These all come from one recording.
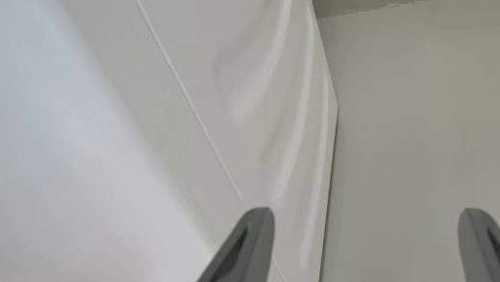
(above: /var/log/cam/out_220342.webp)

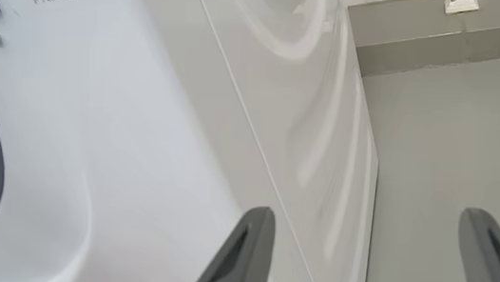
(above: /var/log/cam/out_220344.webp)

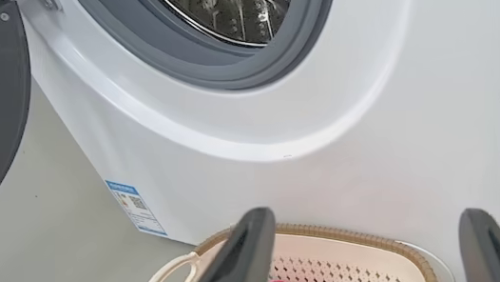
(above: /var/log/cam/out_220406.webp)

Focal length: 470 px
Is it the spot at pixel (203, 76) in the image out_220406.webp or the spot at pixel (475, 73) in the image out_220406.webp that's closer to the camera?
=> the spot at pixel (475, 73) in the image out_220406.webp
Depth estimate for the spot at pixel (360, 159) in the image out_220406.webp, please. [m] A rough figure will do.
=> 0.43m
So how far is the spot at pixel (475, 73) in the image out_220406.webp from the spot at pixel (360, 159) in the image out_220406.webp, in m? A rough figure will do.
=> 0.15m
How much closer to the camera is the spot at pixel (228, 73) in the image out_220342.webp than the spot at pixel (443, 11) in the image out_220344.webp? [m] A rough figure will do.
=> 0.64m
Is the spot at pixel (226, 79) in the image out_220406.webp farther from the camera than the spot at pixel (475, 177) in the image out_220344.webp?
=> nope
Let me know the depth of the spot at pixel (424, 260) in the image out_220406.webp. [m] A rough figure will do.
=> 0.43m
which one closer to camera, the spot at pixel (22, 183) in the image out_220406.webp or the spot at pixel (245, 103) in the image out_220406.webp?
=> the spot at pixel (245, 103) in the image out_220406.webp
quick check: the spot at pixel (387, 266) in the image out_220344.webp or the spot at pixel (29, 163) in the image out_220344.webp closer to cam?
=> the spot at pixel (29, 163) in the image out_220344.webp
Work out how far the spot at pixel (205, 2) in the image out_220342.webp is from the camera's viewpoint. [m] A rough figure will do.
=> 0.32m
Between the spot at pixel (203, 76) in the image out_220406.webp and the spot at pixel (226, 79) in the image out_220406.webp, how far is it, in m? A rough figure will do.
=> 0.03m
